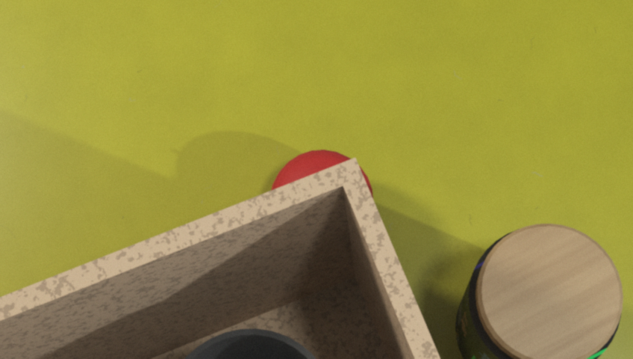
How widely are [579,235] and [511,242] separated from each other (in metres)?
0.035

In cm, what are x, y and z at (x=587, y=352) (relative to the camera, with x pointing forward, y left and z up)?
(53.5, -13.6, -8.7)

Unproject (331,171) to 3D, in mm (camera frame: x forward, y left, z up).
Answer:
(483, -7, 4)

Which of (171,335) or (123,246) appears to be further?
(123,246)

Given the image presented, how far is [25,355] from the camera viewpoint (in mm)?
549

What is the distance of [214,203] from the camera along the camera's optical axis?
71.1 cm

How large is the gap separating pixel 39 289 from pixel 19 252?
0.807 ft

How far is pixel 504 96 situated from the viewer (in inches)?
28.33

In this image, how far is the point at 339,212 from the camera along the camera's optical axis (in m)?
0.522

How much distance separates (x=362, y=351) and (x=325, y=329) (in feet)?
0.091

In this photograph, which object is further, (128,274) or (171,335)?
(171,335)

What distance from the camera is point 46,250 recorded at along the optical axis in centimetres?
70.9

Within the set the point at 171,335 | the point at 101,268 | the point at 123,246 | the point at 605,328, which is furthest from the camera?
the point at 123,246

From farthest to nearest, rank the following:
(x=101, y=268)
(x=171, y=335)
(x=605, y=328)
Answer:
(x=171, y=335), (x=605, y=328), (x=101, y=268)

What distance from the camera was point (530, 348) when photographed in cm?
53.7

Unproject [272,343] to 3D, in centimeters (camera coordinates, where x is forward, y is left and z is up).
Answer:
(52.2, 2.2, -8.1)

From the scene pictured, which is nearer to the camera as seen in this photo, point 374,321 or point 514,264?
point 514,264

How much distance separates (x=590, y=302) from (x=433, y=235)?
169 millimetres

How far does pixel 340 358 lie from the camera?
2.213 feet

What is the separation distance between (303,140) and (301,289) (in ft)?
0.365

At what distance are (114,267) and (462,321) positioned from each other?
22.7 cm

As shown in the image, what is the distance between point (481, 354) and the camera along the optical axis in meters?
0.590

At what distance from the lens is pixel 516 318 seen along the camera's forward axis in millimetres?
542
